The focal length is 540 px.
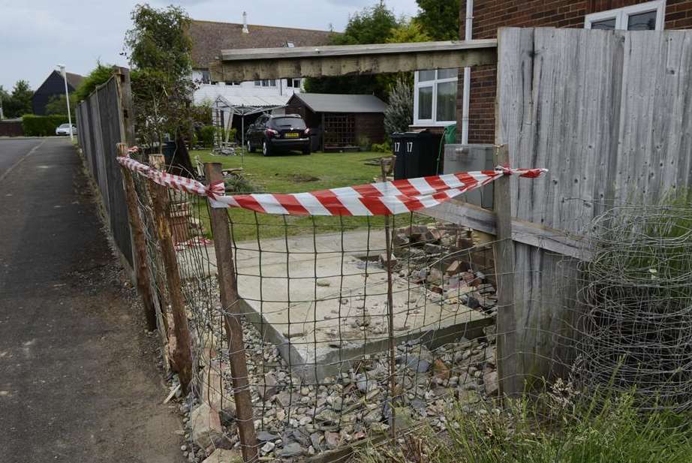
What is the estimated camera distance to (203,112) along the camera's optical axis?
13758 mm

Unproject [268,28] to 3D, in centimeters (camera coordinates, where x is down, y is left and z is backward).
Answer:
(-1781, 683, -4706)

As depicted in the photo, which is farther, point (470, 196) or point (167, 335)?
point (470, 196)

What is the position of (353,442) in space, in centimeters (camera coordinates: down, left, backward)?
(116, -4, -296)

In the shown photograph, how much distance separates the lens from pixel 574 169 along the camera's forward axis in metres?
3.21

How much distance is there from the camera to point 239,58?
2730 mm

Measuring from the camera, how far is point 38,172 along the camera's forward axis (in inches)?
618

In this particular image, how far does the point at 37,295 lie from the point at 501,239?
490 centimetres

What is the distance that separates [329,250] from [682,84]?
425 cm

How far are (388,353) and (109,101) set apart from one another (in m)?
3.73

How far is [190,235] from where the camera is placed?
569 centimetres

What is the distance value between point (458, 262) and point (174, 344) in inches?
110

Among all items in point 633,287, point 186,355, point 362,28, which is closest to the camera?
point 633,287

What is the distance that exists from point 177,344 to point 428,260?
3.23 metres

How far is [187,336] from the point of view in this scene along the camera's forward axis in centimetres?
360

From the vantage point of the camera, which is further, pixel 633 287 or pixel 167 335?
pixel 167 335

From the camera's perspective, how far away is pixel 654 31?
127 inches

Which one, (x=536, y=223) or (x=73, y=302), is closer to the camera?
(x=536, y=223)

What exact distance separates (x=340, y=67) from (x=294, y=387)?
2.07m

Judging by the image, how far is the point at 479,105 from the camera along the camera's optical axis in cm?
820

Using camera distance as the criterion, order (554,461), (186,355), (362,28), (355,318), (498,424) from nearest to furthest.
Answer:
1. (554,461)
2. (498,424)
3. (186,355)
4. (355,318)
5. (362,28)

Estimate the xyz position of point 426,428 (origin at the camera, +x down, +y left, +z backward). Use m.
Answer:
(1.00, -0.41, -2.71)

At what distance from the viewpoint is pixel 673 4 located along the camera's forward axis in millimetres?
5457
